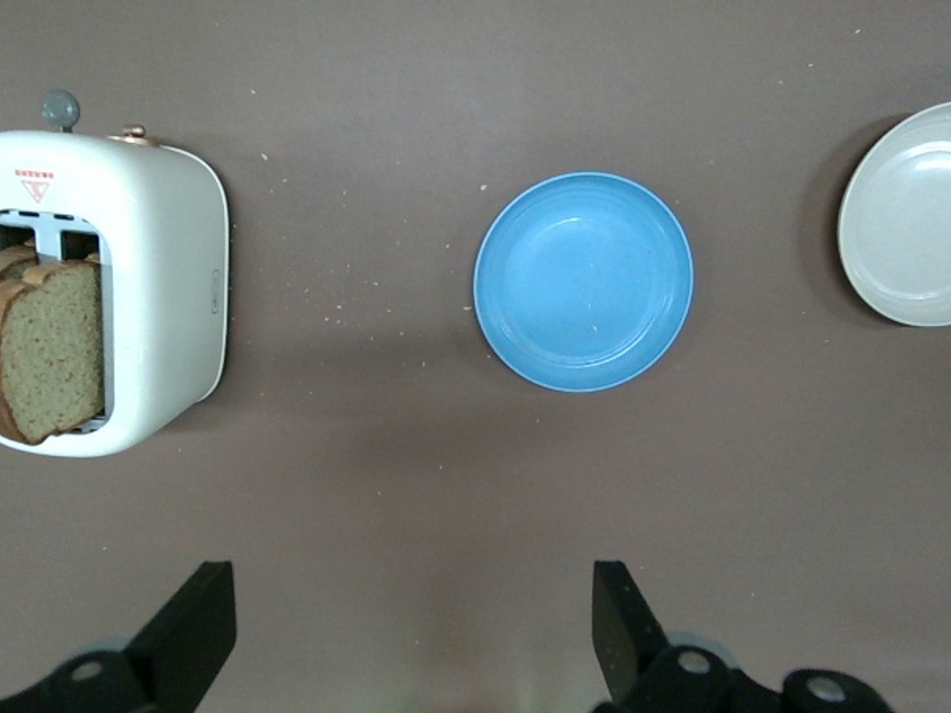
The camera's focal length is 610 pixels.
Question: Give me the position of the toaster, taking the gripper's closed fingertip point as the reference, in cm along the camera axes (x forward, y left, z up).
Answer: (23.3, 19.8, 15.5)

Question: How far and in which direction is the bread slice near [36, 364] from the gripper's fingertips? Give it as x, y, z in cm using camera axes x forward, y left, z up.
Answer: (20.1, 24.3, 5.0)

